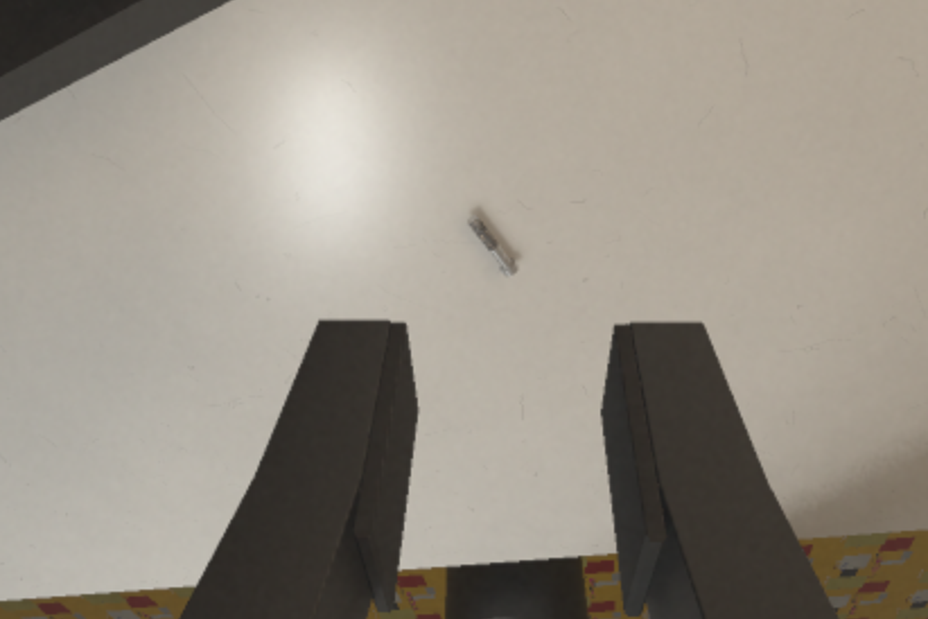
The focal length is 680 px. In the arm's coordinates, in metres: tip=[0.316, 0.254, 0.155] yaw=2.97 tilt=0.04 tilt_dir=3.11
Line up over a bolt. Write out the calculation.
Bolt: at (493, 247)
Where the gripper would land: (494, 39)
Error right in the image ≈ -0.001 m
Error up in the image ≈ -0.069 m
Image right, in the arm's axes = (cos(yaw), sin(yaw)) = (cos(2.97), sin(2.97)) = (-0.985, 0.171)
Image up, in the arm's axes = (-sin(yaw), cos(yaw)) = (-0.171, -0.985)
Move = error right × image right + error up × image up = -0.001 × (-0.985, 0.171) + (-0.069) × (-0.171, -0.985) = (0.013, 0.068) m
Target = tip + move = (0.316, 0.254) + (0.013, 0.068) = (0.329, 0.322) m
Distance to move = √(0.013² + 0.068²) = 0.069 m
Already lined up (within 0.02 m)? 0.069 ≥ 0.02, so no
